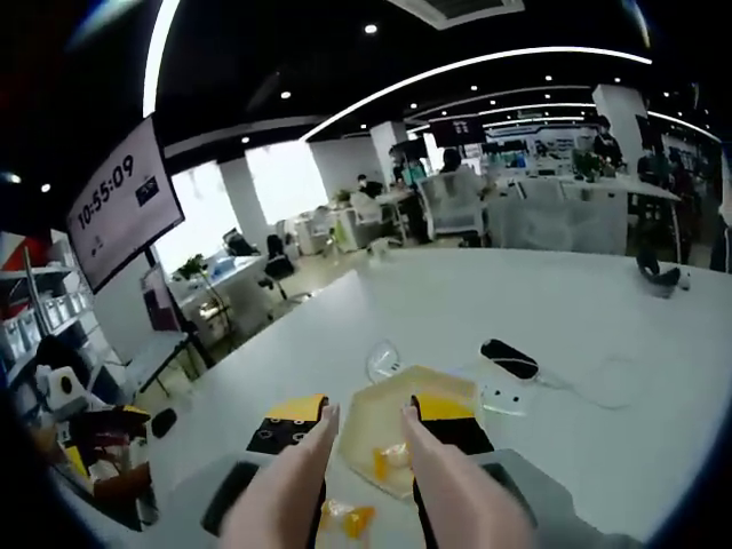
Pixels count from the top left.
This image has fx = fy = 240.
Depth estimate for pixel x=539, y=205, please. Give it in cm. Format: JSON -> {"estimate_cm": 70.0}
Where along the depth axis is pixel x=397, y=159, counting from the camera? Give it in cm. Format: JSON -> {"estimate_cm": 365.1}
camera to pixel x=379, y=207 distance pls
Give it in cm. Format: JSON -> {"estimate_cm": 333.8}
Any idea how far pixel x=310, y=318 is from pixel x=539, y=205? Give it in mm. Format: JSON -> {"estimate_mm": 894}
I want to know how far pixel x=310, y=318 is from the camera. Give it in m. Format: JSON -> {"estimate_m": 0.717}
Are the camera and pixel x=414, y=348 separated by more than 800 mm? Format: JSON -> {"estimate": false}
